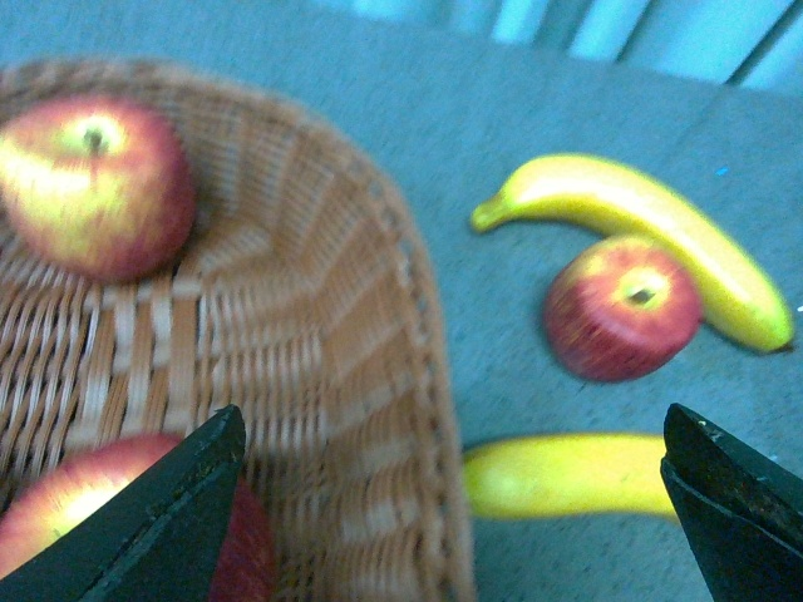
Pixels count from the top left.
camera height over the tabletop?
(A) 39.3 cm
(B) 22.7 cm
B

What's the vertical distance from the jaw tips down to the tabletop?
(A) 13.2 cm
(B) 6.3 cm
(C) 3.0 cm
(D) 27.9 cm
A

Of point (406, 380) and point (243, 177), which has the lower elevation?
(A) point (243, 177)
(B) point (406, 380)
A

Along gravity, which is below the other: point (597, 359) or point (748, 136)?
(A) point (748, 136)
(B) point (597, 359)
A

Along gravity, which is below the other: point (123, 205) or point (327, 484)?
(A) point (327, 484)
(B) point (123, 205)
A

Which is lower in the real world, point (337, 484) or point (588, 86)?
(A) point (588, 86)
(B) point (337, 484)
A

